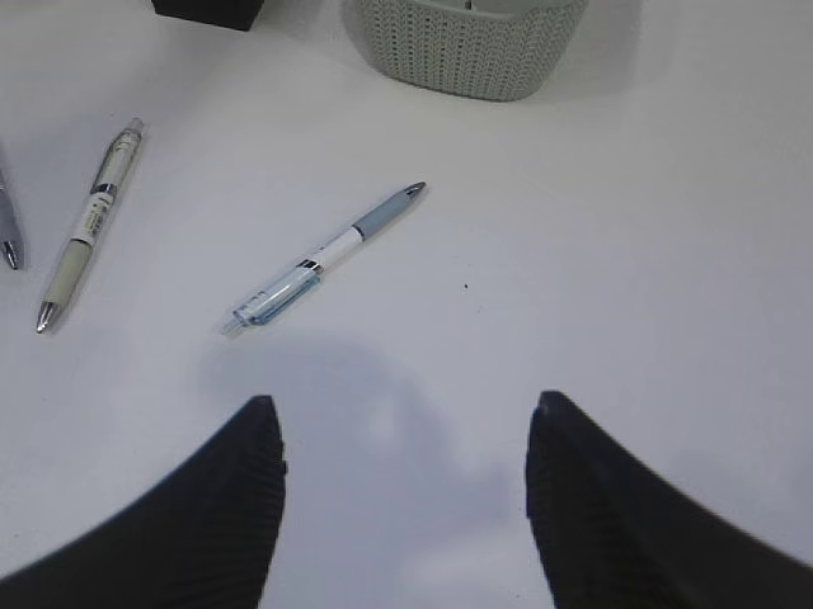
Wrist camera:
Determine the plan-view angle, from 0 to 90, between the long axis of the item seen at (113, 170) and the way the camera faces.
~3°.
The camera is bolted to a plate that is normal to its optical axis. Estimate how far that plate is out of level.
~27°.
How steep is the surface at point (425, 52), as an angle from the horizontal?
~79°.
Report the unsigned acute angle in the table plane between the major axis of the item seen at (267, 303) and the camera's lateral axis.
~43°.
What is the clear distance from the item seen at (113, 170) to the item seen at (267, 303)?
~8.5 centimetres.
